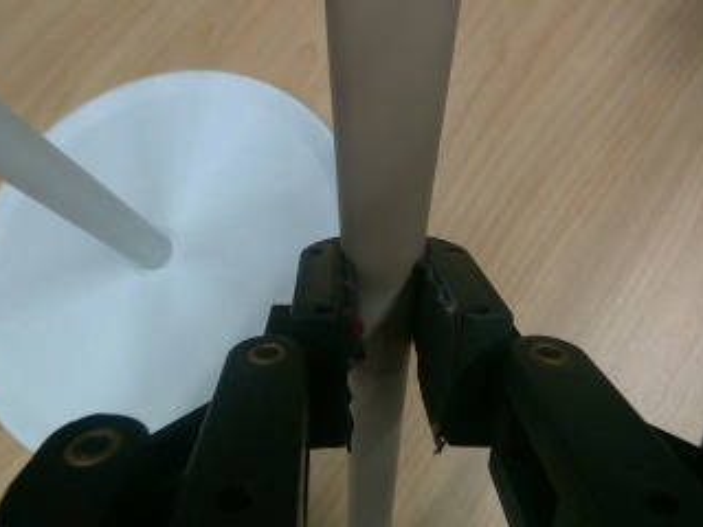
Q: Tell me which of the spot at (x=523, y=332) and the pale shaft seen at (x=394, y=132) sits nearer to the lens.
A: The pale shaft seen at (x=394, y=132).
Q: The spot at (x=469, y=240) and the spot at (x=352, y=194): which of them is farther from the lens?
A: The spot at (x=469, y=240).
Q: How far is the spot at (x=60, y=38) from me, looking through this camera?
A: About 30.0 cm.
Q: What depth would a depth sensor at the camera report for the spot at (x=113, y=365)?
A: About 21.8 cm.
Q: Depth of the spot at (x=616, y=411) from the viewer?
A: About 6.1 cm.
